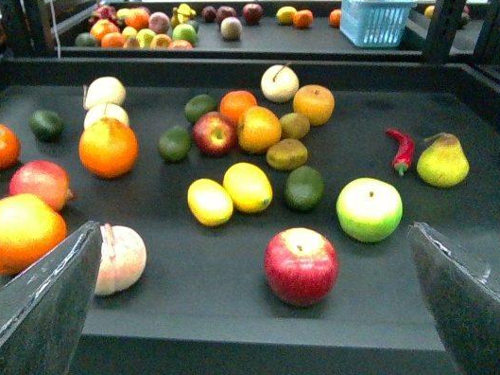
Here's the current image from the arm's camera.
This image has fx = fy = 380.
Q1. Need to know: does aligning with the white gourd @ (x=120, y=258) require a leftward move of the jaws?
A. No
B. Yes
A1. B.

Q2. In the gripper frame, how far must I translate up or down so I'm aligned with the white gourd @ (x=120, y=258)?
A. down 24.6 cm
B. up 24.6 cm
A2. A.

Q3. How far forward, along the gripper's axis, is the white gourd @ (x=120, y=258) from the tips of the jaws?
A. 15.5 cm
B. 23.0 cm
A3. B.

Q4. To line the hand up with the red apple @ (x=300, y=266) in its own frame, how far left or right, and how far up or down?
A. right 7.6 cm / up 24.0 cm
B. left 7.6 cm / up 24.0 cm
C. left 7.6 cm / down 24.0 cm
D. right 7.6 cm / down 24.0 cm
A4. D.

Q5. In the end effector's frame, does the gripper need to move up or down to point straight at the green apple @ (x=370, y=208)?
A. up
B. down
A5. B.

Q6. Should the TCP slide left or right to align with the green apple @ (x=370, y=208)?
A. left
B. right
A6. B.

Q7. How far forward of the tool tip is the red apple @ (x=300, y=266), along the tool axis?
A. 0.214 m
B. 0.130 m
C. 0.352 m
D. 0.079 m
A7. A.

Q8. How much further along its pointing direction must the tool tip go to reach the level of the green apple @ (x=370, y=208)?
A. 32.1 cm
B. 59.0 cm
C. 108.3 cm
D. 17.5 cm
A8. A.

